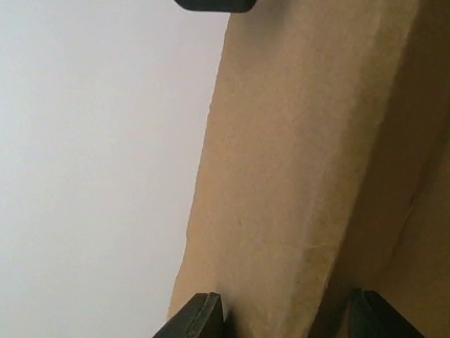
Q: How far are the tips of the gripper jaws from the brown creased cardboard paper box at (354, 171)?
A: 0.042m
